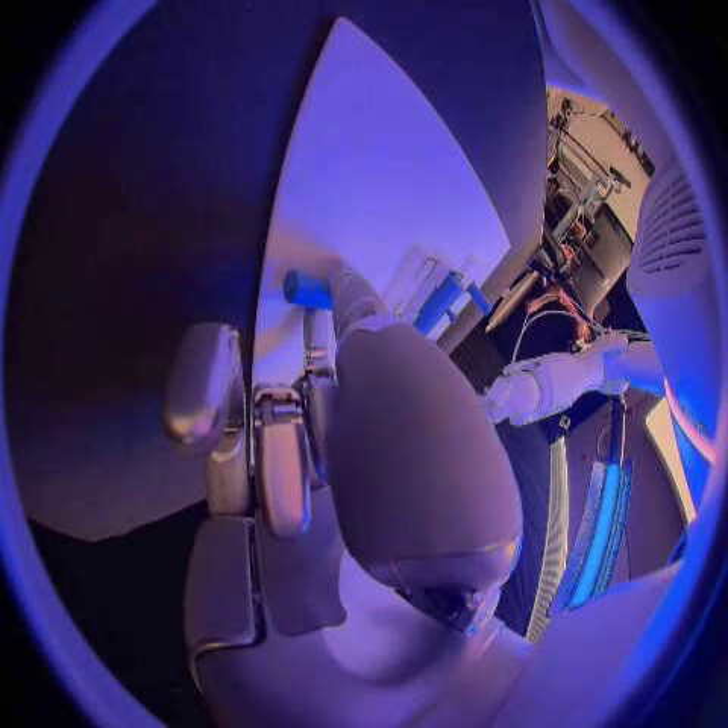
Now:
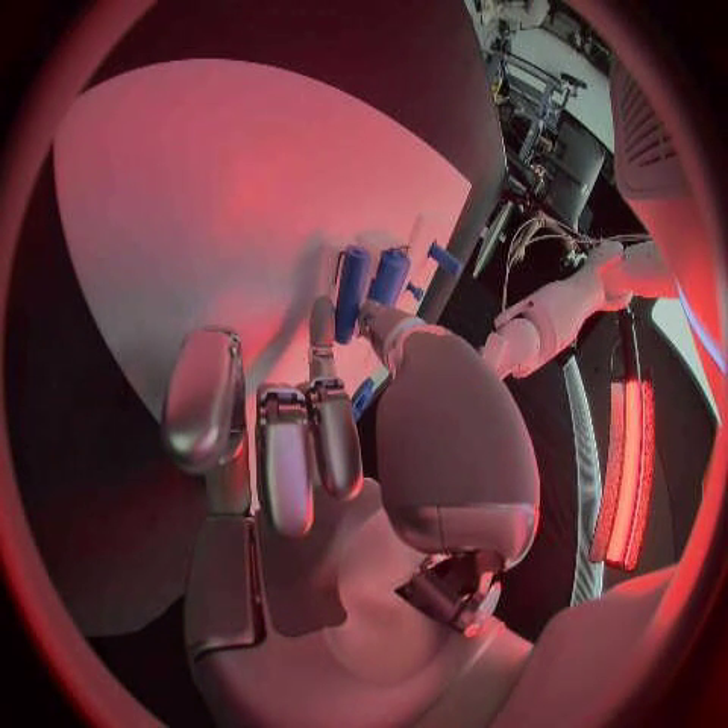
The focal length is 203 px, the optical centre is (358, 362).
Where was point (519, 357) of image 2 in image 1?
[518, 406]
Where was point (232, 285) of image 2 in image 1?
[360, 239]
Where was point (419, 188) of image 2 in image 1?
[477, 234]
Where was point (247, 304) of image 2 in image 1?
[360, 258]
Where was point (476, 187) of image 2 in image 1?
[514, 248]
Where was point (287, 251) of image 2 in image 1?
[396, 236]
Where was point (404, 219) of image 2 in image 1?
[461, 252]
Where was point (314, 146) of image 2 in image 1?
[437, 177]
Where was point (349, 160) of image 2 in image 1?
[449, 196]
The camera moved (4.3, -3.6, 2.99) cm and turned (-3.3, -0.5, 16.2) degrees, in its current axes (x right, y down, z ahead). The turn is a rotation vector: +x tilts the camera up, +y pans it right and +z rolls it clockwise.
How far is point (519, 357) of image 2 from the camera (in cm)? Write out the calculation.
In image 1: (518, 406)
Lens distortion: too large to triangulate
Depth: about 29.6 cm
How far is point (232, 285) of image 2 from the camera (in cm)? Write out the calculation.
In image 1: (360, 239)
Lens distortion: too large to triangulate
Depth: about 8.1 cm
